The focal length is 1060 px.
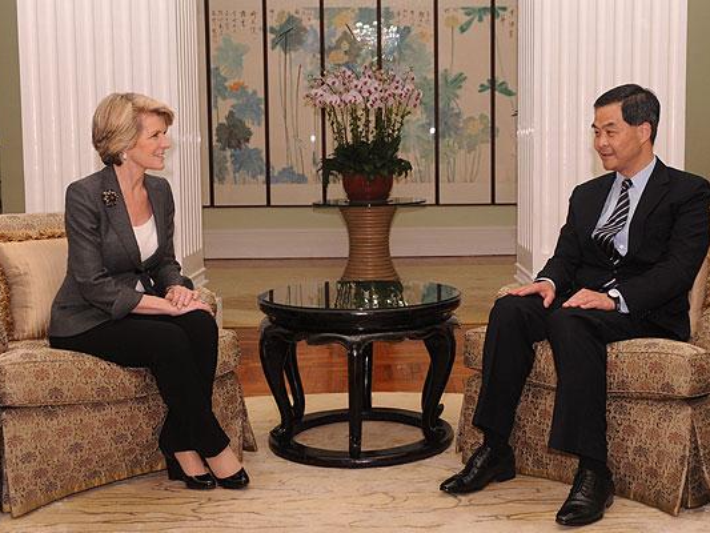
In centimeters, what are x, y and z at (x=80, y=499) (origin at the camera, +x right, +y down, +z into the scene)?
(-88, 75, 341)

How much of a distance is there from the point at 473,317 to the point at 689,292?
3176mm

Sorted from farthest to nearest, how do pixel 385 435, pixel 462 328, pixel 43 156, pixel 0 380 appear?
pixel 462 328 → pixel 43 156 → pixel 385 435 → pixel 0 380

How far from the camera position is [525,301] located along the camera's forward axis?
3471 mm

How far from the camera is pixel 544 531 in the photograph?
3.06 m

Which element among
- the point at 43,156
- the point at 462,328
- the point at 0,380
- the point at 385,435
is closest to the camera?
the point at 0,380

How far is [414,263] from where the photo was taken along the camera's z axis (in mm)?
9909

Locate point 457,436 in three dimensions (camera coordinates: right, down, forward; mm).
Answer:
(369, 611, 3809)

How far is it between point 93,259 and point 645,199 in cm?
180

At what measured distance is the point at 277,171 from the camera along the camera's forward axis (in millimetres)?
10392

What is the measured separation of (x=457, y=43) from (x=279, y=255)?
8.89 feet

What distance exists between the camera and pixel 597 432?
3147 mm

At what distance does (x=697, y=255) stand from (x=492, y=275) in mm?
5497

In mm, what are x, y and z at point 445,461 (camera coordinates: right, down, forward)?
(322, 693, 3760)

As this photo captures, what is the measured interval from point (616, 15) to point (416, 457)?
266 cm

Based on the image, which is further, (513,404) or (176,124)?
(176,124)

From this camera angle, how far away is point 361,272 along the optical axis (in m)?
6.97

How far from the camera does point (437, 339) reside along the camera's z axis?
12.6 feet

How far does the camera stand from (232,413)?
12.2 ft

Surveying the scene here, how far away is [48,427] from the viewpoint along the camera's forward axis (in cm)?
330

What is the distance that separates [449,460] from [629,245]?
3.27 ft

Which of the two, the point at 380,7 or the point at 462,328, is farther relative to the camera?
the point at 380,7

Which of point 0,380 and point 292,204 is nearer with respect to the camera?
point 0,380
